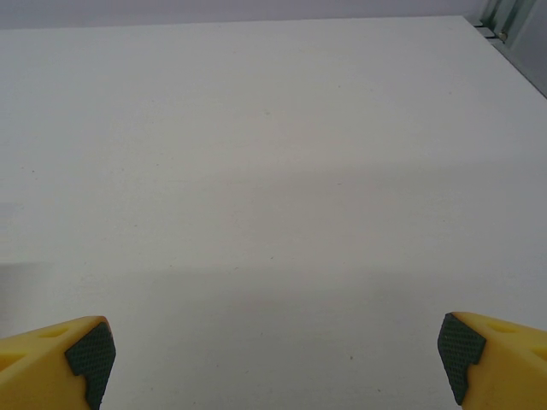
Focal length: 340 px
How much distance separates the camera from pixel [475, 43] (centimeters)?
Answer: 32.5cm
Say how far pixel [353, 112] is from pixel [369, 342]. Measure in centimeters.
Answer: 17.1cm
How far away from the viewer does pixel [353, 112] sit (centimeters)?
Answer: 25.5cm
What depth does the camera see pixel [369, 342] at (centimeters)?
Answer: 14.7cm
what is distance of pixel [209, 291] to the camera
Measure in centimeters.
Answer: 16.3cm
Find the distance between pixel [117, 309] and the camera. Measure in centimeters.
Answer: 15.7cm
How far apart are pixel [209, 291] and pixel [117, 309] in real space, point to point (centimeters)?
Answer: 4.4cm
